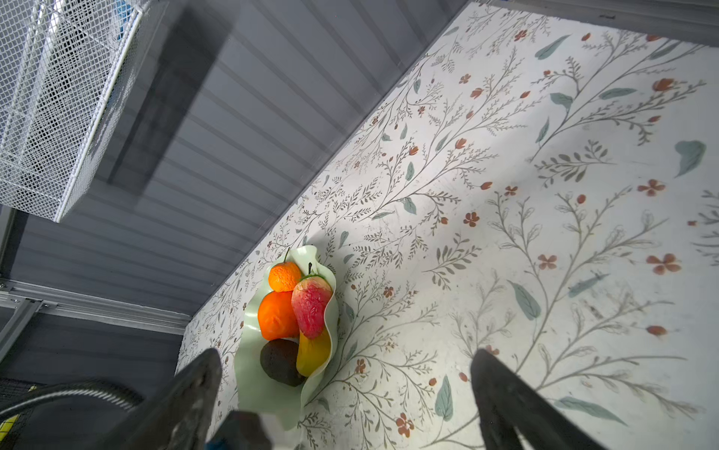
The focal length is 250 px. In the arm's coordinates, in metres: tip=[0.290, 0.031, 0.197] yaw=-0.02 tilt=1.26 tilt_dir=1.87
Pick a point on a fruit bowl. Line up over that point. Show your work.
Fruit bowl: pixel (266, 396)
Where the gripper would land: (507, 396)
Error right in the image ≈ -0.299 m
Error up in the image ≈ 0.017 m
Image right, in the arm's axes = (cos(yaw), sin(yaw)) = (cos(-0.02), sin(-0.02)) = (1.000, -0.020)
Image up, in the arm's axes = (-sin(yaw), cos(yaw)) = (0.020, 1.000)
Move = error right × image right + error up × image up = -0.299 × (1.000, -0.020) + 0.017 × (0.020, 1.000) = (-0.299, 0.023) m
Goal = tip + move = (0.290, 0.031) + (-0.299, 0.023) = (-0.009, 0.054) m
Length of the move = √((-0.299)² + 0.023²) = 0.300 m
Lined up to begin with (within 0.02 m)? 0.300 ≥ 0.02, so no
